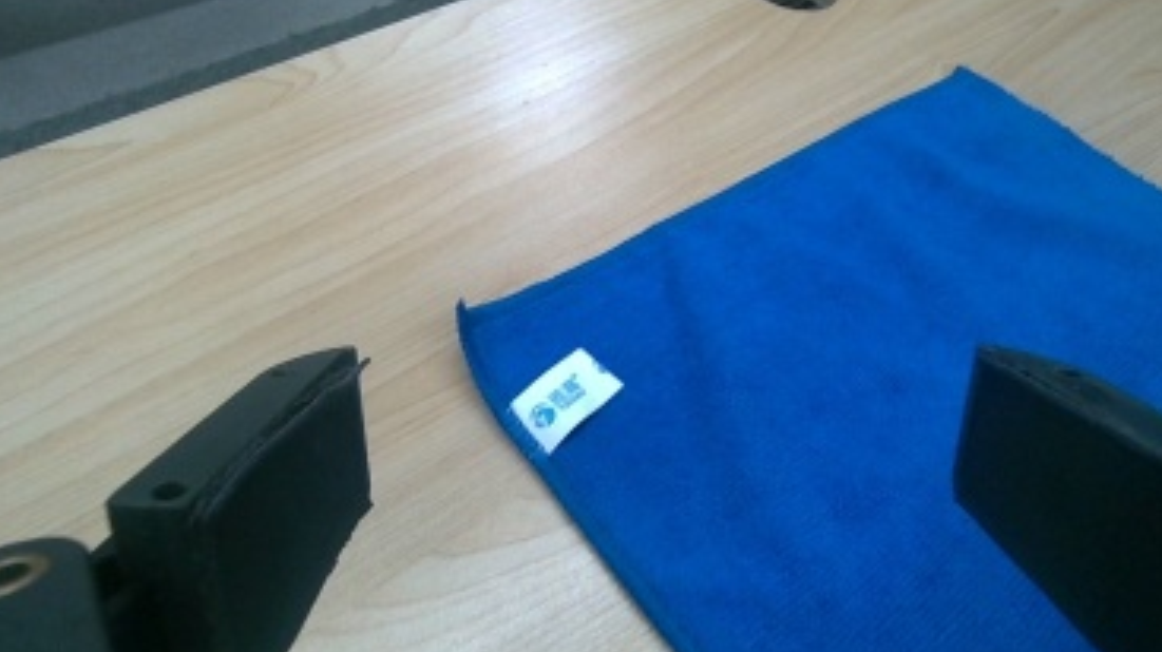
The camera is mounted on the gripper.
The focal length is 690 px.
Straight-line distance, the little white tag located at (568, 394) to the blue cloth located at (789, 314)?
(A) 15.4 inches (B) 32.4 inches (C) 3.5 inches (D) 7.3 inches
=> C
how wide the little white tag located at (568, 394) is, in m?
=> 0.019 meters
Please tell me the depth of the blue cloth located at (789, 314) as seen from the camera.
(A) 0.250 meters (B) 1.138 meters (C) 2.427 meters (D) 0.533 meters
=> A
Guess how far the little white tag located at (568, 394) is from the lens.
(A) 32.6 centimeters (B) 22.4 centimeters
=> B
